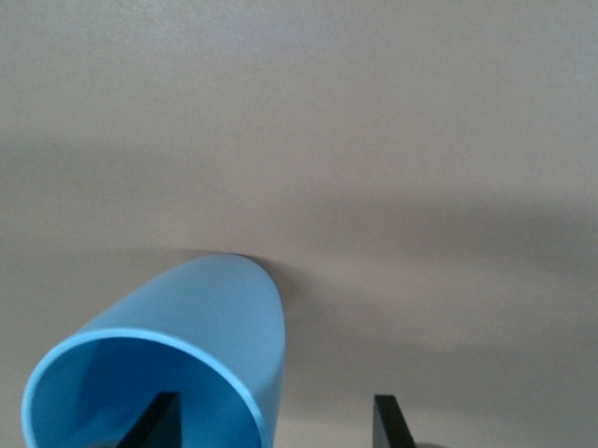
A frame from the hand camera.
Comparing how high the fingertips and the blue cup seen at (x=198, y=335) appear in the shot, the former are lower.
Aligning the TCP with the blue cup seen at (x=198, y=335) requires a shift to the left.
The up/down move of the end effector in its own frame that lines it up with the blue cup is 38mm up.
